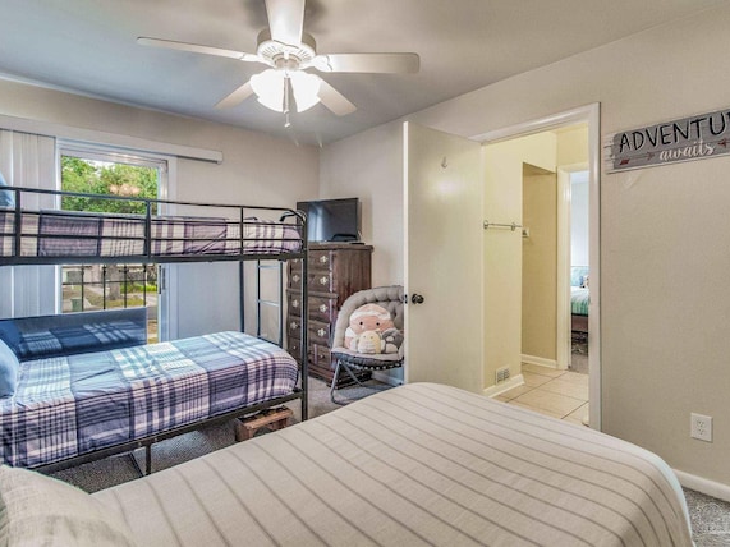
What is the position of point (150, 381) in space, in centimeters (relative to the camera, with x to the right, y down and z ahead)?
(-108, 54, 195)

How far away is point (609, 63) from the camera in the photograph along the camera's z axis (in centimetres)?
234

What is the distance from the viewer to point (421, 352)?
8.63ft

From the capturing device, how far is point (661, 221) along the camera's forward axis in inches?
85.9

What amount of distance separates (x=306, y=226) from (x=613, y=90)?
1979 mm

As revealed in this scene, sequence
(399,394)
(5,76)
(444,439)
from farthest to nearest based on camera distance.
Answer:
(5,76) > (399,394) > (444,439)

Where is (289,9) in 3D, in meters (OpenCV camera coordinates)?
(-0.30, -1.05, 1.55)

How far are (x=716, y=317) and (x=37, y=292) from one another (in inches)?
168

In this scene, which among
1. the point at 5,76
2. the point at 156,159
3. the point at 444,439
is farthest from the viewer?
the point at 156,159

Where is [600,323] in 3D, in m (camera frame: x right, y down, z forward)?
(1.42, 0.31, 2.41)

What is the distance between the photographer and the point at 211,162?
374 cm

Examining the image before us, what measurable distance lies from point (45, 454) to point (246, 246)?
1.28 metres

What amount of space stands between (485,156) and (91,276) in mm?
3425

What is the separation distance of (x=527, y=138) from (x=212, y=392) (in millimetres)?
3470

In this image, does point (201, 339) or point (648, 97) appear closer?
point (648, 97)

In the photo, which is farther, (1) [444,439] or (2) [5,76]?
(2) [5,76]

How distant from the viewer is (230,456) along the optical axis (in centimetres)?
122

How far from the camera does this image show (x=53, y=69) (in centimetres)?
257

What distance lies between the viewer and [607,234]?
2.38m

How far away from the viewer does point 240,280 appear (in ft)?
12.5

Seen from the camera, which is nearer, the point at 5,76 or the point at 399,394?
the point at 399,394

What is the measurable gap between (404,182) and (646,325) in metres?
1.62

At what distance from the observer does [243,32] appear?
2148 millimetres
